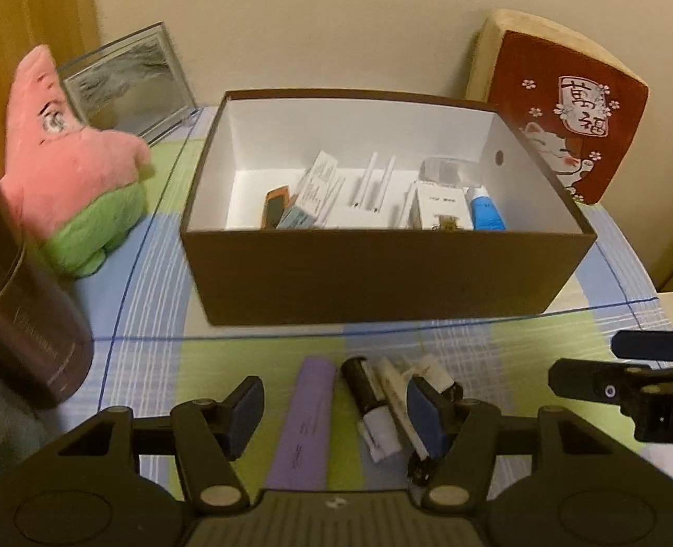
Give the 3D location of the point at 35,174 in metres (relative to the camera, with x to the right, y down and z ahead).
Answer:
(-0.277, -0.095, 0.270)

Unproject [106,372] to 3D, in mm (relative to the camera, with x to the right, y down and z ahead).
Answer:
(-207, 87, 297)

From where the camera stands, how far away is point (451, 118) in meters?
0.451

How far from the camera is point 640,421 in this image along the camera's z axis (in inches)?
3.95

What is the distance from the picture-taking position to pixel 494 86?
1.430 feet

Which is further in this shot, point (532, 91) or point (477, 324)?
point (532, 91)

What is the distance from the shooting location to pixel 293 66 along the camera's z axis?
1.929 ft

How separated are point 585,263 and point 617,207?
741 mm

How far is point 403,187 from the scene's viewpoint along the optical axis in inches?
19.17

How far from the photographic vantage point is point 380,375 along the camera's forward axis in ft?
0.988

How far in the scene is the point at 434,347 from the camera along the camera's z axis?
0.343 metres

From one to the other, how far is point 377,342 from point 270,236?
0.484 ft

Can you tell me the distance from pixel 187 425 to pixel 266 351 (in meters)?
0.248

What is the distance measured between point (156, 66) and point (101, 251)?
32.2cm

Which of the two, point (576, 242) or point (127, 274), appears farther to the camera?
point (127, 274)

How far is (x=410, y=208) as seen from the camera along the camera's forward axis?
0.441m

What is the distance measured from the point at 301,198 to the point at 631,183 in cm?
102.2

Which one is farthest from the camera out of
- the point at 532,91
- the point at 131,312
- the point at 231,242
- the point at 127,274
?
the point at 532,91

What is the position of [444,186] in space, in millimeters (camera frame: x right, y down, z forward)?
(127, -103, 438)

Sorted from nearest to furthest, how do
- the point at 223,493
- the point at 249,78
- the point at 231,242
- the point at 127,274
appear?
the point at 223,493 < the point at 231,242 < the point at 127,274 < the point at 249,78

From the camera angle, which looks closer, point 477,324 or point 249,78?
point 477,324

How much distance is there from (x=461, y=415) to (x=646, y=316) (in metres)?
0.462

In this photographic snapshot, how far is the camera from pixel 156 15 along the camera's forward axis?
47.3cm
